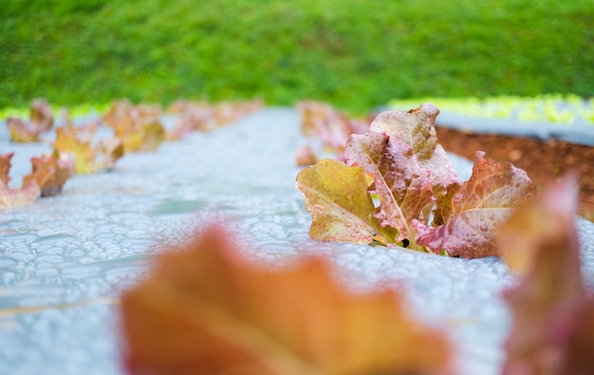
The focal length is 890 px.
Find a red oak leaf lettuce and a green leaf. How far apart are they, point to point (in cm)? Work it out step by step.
Red oak leaf lettuce: pixel (423, 189), depth ≈ 56.5 cm
Green leaf: pixel (341, 204), depth ≈ 56.9 cm
Offset in the image plane ≈ 5.3 cm
Depth offset = 56.9 − 56.5 = 0.4 cm
Total distance = √(offset in the image plane² + depth offset²) = √(5.3² + 0.4²) = 5.3 cm
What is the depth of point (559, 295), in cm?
34.2
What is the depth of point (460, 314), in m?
0.45
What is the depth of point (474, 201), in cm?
53.5
